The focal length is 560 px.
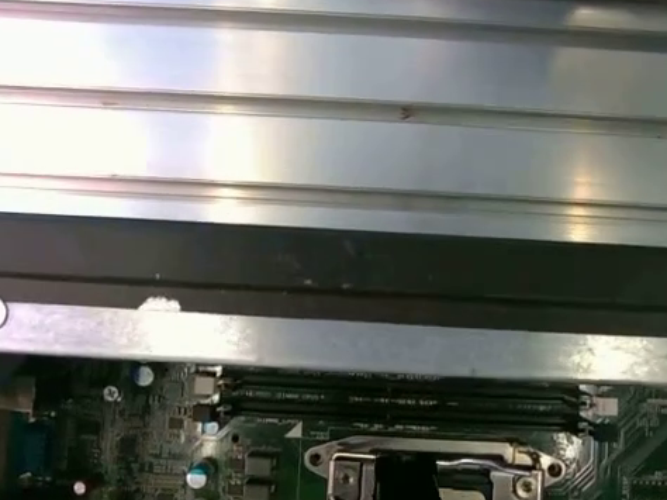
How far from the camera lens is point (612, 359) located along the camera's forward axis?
0.07m

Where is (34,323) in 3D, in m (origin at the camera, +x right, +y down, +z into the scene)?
(-0.040, 0.010, 0.076)

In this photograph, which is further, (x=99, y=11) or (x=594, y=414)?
(x=99, y=11)

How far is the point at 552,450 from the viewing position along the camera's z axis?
0.21m

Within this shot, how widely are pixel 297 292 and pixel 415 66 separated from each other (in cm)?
20.6

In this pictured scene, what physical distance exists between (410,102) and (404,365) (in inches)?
7.93

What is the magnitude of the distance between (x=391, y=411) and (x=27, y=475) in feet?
0.46

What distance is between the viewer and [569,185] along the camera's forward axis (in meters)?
0.25

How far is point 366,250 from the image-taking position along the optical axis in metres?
0.07

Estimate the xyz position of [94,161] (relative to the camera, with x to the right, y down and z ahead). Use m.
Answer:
(-0.107, -0.040, 0.259)

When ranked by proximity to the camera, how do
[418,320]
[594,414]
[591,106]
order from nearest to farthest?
[418,320] < [594,414] < [591,106]

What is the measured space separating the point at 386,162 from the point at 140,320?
193 millimetres

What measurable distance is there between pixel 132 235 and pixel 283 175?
18.4 centimetres

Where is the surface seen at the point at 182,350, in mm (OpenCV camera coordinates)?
(-20, 13, 74)

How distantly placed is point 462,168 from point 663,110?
0.10 metres

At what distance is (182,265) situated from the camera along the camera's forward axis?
0.245ft

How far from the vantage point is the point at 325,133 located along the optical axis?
10.11 inches

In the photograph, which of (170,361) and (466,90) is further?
(466,90)

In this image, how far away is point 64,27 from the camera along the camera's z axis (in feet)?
0.87

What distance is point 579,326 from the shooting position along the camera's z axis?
72mm

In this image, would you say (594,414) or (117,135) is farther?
(117,135)

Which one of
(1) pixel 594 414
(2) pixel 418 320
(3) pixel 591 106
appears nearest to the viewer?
(2) pixel 418 320

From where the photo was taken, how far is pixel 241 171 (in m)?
0.26
